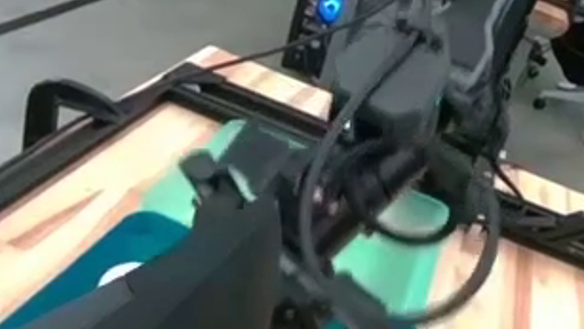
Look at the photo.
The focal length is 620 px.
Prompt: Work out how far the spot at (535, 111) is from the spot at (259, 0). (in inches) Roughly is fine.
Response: The estimated distance from the spot at (259, 0) to the spot at (535, 111) is 72 inches.

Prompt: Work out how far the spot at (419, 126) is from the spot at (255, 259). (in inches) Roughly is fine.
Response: The estimated distance from the spot at (255, 259) to the spot at (419, 126) is 10 inches.

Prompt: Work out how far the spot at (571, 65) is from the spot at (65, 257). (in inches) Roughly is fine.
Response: The estimated distance from the spot at (65, 257) to the spot at (571, 65) is 131 inches.

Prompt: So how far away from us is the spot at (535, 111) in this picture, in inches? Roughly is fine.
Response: The z-distance from the camera to the spot at (535, 111) is 138 inches.

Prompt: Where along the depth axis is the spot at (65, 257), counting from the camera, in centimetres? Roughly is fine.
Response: The distance between the lens and the spot at (65, 257) is 57 centimetres.

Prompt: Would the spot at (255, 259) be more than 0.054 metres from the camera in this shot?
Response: yes

